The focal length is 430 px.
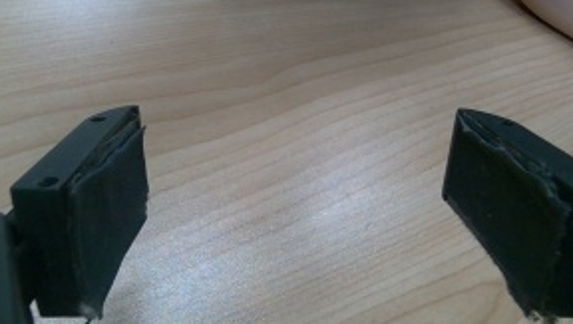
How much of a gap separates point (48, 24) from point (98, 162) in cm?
13.2

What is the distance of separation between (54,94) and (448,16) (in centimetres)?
24.5

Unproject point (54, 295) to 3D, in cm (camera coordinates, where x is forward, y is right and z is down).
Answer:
(7.5, -4.1, 2.3)

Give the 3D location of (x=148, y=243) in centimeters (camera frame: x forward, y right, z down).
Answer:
(14.0, -4.5, 2.6)

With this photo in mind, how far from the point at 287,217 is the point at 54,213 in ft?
0.329

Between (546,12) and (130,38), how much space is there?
29.4 cm

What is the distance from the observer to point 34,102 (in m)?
0.156

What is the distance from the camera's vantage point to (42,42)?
0.568 feet

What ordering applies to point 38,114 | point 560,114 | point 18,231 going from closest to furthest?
point 18,231
point 38,114
point 560,114

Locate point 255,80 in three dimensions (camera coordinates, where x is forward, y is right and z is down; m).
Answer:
(0.198, -0.014, -0.038)

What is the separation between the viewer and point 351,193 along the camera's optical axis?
6.96 inches

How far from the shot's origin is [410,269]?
0.164 meters

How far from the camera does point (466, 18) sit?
29.4 cm

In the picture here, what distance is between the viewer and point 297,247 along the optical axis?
155 mm

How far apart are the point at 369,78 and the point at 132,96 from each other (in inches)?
4.66

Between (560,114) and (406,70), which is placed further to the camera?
(560,114)

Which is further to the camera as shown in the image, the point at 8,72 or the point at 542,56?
the point at 542,56

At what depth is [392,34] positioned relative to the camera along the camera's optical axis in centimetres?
25.5

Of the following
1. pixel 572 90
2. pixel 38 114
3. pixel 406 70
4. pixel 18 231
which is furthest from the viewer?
pixel 572 90

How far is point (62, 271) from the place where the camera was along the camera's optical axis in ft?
0.241

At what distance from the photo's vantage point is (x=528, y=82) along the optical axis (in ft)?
0.884

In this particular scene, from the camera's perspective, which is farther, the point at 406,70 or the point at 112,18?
the point at 406,70

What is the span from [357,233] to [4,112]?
0.137 metres
